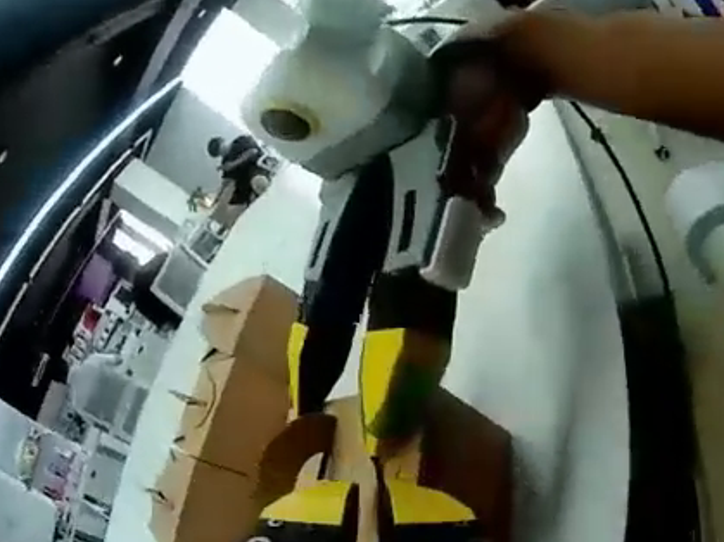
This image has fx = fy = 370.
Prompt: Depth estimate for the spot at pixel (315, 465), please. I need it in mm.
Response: 148

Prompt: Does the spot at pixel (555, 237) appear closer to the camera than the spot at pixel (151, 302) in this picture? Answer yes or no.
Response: Yes.

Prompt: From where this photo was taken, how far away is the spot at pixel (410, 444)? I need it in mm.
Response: 114

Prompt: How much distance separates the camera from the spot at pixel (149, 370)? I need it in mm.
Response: 2576

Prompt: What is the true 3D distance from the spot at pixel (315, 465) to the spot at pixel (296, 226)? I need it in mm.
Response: 563

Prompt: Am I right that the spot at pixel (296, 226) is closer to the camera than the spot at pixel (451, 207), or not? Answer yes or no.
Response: No.

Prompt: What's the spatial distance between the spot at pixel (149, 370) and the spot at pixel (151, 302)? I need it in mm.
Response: 867

